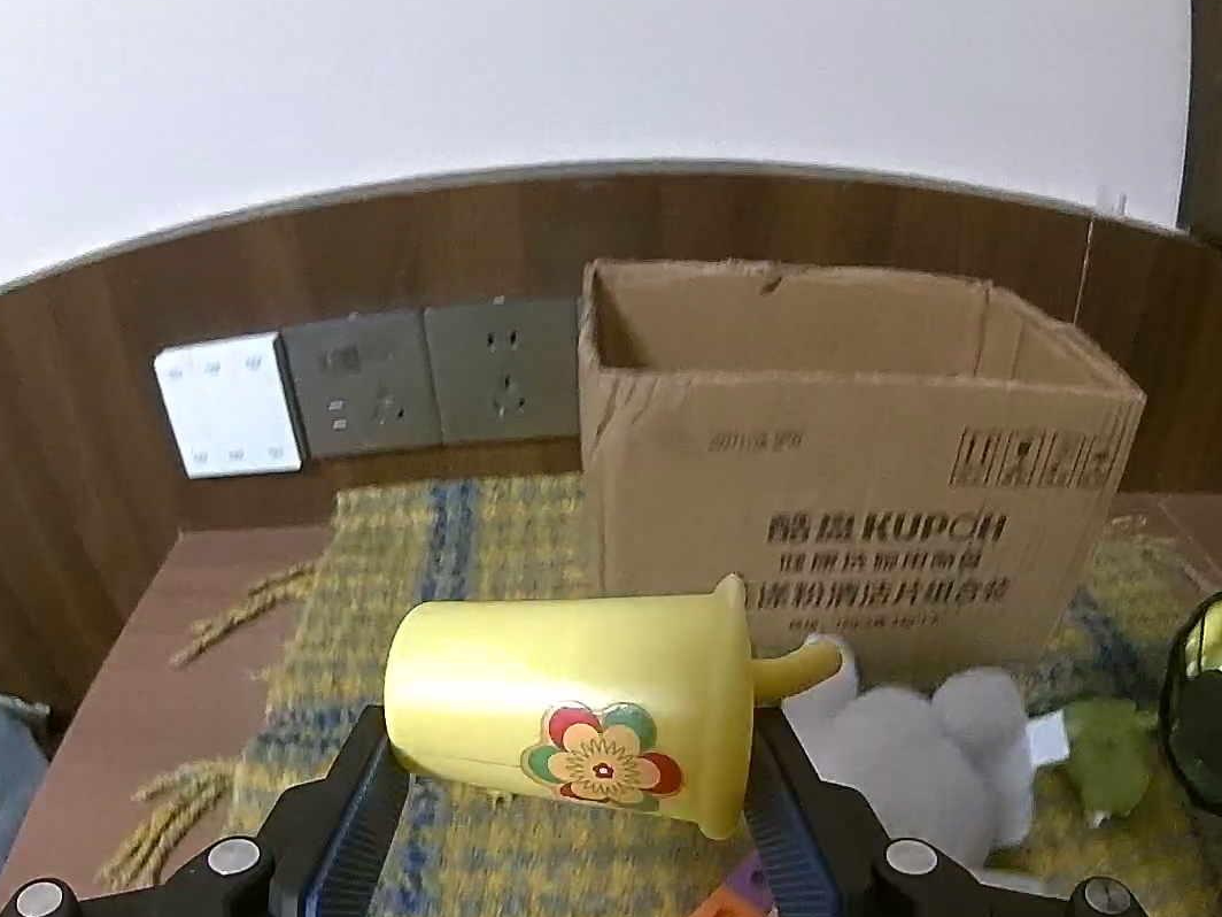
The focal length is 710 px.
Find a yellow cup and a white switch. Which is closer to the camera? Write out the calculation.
Yellow cup: at (620, 703), depth ≈ 9.4 cm
White switch: at (224, 392), depth ≈ 38.6 cm
Depths: 9.4 < 38.6
Closer: yellow cup
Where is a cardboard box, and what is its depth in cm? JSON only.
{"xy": [900, 454], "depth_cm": 23.6}
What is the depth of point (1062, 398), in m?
0.216
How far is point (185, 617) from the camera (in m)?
0.388
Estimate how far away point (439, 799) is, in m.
0.271
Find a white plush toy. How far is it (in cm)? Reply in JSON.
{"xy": [945, 765], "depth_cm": 20.7}
